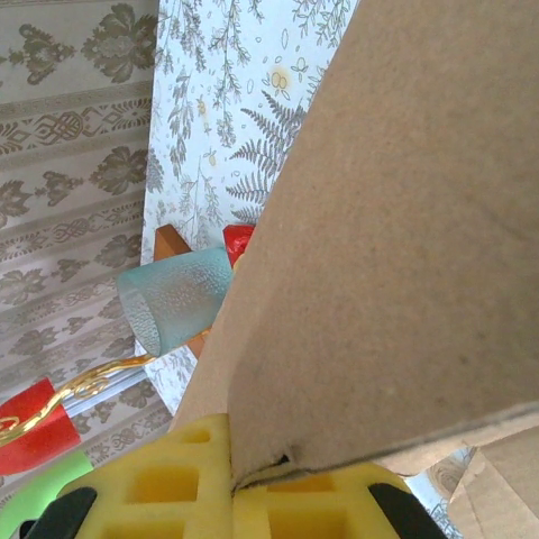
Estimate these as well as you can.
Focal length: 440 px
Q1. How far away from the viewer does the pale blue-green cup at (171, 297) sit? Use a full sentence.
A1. The pale blue-green cup at (171, 297) has a depth from the camera of 13.5 inches.

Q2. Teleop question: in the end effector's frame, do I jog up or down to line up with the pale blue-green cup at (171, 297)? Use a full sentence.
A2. For pointing at the pale blue-green cup at (171, 297), the required vertical shift in the end effector's frame is down.

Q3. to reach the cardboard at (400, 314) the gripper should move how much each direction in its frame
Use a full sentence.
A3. For the jaws to reach the cardboard at (400, 314), they need to travel 0.9 inches to the right, 1.6 inches up and 0.8 inches back.

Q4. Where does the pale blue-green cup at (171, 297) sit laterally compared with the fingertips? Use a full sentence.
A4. Relative to the jaws, the side-to-side position of the pale blue-green cup at (171, 297) is 1.6 inches to the left.

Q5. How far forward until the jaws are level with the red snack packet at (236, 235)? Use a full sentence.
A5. Projected onto the approach axis, the distance from the fingertips to the red snack packet at (236, 235) comes to 10.3 inches.

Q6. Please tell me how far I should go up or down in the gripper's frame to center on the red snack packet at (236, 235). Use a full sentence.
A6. The gripper's vertical error to the red snack packet at (236, 235), expressed in its own frame, is 2.1 inches down.

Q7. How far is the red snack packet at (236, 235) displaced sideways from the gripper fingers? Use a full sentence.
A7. The left-right offset of the red snack packet at (236, 235) with respect to the end effector is 0.4 inches to the right.

